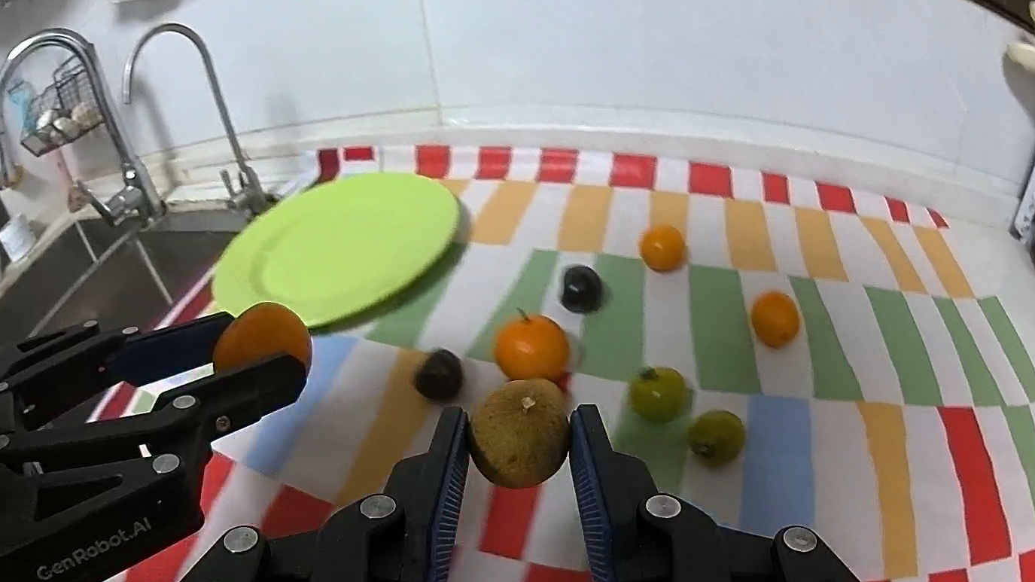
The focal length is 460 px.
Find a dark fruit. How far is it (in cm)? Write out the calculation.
Location: (438, 379)
Endpoints: (426, 398), (456, 356)
Size in the image = √((456 − 426)² + (398 − 356)²) = 52 px
True size ≈ 2.8 cm
Depth = focal length × true size ÷ size in the image = 460 × 2.8 ÷ 52 = 24.8 cm
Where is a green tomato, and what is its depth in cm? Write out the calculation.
Location: (660, 389)
Endpoints: (658, 367), (658, 422)
Size in the image = 422 − 367 = 55 px
True size ≈ 2.7 cm
Depth = focal length × true size ÷ size in the image = 460 × 2.7 ÷ 55 = 22.6 cm
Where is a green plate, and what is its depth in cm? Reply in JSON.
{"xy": [342, 247], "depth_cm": 37.0}
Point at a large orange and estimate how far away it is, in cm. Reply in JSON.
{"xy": [267, 328], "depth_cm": 14.7}
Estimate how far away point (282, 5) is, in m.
0.399
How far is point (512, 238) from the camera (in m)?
0.364
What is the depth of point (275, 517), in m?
0.195
